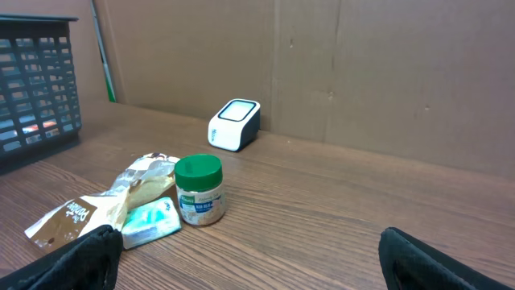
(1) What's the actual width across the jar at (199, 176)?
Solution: Approx. 6.3 centimeters
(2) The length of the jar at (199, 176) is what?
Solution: Approx. 10.1 centimeters
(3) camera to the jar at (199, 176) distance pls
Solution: Approx. 34.1 centimeters
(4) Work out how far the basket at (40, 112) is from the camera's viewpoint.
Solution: Approx. 53.4 centimeters
